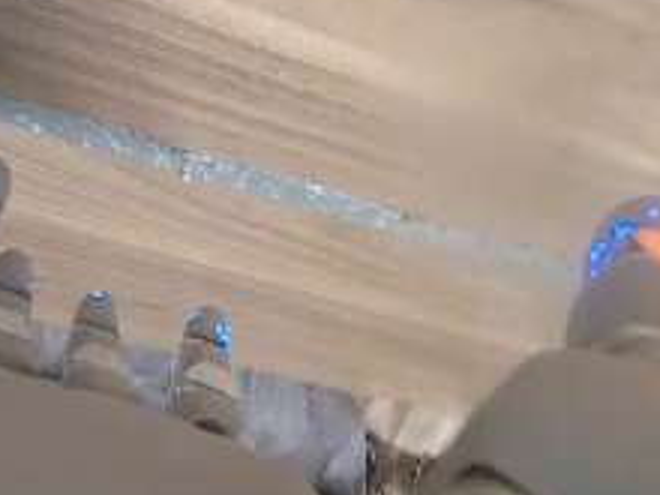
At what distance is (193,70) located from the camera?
215 millimetres

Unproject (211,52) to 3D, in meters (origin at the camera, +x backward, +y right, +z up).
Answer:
(-0.208, -0.038, 0.057)

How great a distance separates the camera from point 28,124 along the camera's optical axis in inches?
9.35

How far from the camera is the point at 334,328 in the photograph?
426 millimetres

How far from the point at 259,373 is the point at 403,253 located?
23.1 cm

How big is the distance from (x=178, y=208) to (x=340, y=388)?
0.291 metres

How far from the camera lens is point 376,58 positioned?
213mm

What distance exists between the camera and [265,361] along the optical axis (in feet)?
1.626

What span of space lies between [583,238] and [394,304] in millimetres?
106

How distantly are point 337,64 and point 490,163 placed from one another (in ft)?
0.253

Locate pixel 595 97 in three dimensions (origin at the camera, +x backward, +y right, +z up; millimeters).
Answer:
(-231, 78, 43)

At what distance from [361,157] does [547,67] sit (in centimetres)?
6.9

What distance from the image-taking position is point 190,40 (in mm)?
203

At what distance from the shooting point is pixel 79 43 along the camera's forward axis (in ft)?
0.661

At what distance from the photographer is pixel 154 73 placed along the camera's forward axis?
21.6 cm

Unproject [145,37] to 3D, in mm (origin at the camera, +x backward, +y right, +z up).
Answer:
(-200, -58, 61)

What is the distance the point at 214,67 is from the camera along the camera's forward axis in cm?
21.4

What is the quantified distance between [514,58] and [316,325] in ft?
0.777
